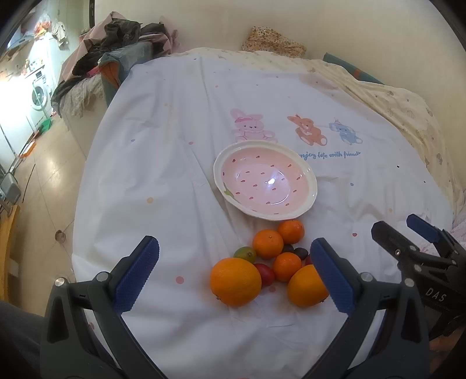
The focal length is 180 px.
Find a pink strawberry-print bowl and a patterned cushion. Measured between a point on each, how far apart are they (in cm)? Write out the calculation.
Pink strawberry-print bowl: at (306, 172), depth ≈ 34.9 cm
Patterned cushion: at (274, 44), depth ≈ 120.5 cm
Difference across the image ≈ 127.6 cm
Depth difference = 120.5 - 34.9 = 85.6 cm
Straight-line distance = √(difference across the image² + depth difference²) = √(127.6² + 85.6²) = 153.7 cm
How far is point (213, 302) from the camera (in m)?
0.188
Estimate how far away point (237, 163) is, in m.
0.362
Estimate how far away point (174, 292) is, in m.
0.184
